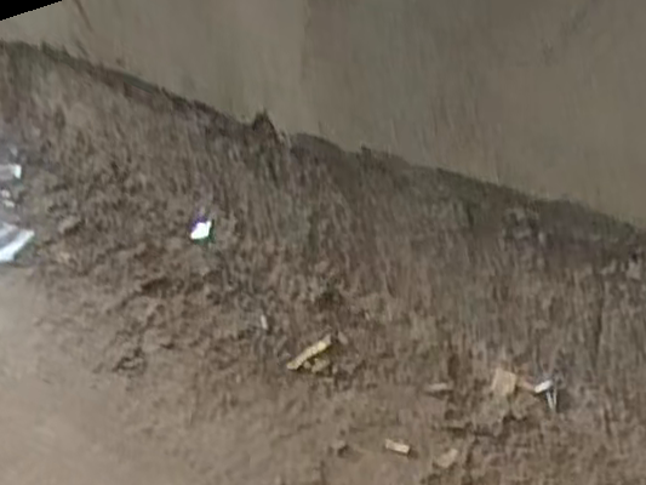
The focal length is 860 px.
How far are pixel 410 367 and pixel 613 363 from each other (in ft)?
0.770

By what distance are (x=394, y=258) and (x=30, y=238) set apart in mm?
655

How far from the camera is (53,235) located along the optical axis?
4.636ft

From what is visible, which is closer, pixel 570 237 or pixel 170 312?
pixel 570 237

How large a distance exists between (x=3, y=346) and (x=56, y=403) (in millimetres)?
163

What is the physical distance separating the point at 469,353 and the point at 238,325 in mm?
307

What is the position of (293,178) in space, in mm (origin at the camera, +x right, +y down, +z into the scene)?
(-39, -85, 1159)

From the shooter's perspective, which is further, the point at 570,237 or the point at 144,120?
the point at 144,120

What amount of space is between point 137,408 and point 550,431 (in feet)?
1.577

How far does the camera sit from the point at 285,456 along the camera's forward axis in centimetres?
95.3

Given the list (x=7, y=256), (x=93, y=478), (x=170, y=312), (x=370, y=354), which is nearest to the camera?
(x=93, y=478)

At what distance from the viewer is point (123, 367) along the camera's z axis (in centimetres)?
111.1

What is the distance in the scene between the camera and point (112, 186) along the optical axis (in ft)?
4.921

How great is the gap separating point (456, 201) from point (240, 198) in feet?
1.405

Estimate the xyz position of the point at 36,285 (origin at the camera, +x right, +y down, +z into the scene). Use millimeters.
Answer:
(-430, 65, 1285)

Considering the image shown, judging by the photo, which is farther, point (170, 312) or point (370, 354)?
point (170, 312)

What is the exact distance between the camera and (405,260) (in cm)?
105.8

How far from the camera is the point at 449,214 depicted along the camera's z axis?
0.949 metres

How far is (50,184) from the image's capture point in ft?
5.327

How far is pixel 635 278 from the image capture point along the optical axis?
32.33 inches

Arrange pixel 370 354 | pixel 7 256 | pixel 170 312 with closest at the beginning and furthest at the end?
1. pixel 370 354
2. pixel 170 312
3. pixel 7 256

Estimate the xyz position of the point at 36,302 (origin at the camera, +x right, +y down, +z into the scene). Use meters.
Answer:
(-0.416, 0.087, 1.243)

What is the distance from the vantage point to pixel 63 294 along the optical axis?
4.147ft
